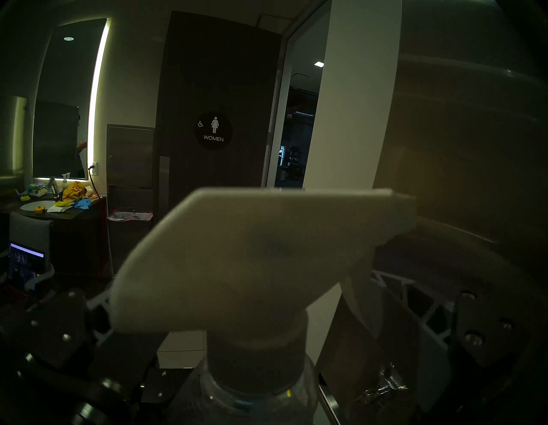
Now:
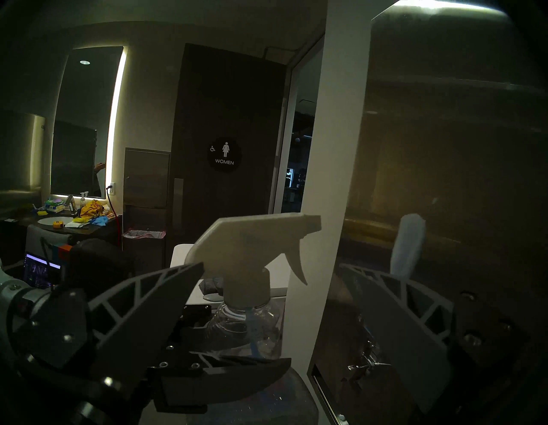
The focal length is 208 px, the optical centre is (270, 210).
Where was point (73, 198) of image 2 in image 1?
[55, 180]
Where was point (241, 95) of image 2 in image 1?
[231, 66]
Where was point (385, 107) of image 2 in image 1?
[428, 74]
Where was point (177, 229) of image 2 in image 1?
[164, 210]
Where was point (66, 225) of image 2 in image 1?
[48, 209]
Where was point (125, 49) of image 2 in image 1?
[108, 21]
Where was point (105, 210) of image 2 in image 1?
[88, 192]
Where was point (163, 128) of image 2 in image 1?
[147, 102]
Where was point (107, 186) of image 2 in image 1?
[89, 166]
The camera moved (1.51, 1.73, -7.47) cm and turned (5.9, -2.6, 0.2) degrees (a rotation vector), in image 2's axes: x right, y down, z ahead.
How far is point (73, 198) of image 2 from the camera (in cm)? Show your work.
Match in image 1: (55, 180)
Lens distortion: too large to triangulate
Depth by eye: about 161.7 cm
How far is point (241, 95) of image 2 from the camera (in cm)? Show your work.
Match in image 1: (231, 66)
Lens distortion: too large to triangulate
Depth by eye: about 172.0 cm
